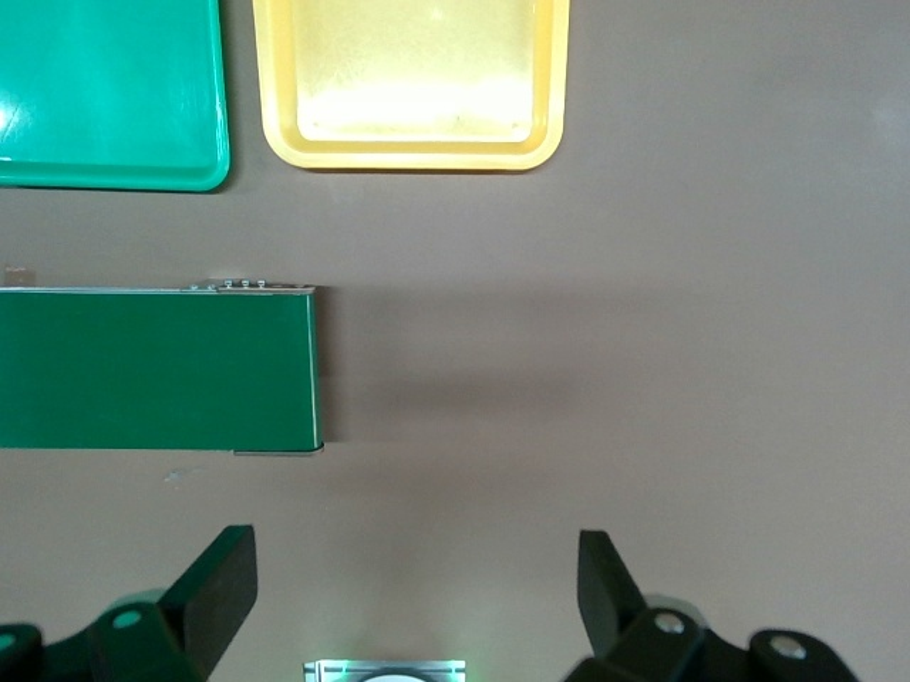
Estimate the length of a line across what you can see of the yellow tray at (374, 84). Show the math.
Real size ≈ 26.5 cm
Opposite edges: (260, 85), (563, 85)
Size in the image = 563 - 260 = 303 px
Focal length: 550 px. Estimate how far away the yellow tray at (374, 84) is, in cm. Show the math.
Depth = focal length · real size / size in the image = 550 · 26.5 / 303 = 48.1 cm
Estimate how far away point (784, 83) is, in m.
0.502
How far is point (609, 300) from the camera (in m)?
0.553
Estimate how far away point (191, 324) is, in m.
0.484
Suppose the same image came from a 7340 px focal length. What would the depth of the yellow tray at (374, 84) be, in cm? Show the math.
Depth = focal length · real size / size in the image = 7340 · 26.5 / 303 = 641.9 cm
